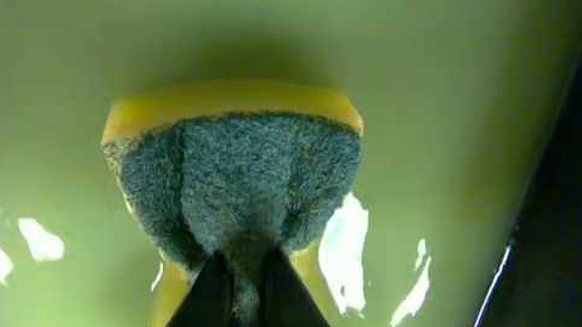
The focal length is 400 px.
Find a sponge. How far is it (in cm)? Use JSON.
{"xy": [232, 153], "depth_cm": 8.3}
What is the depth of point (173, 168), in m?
0.085
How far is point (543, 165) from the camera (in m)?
0.103
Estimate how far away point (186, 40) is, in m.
0.094
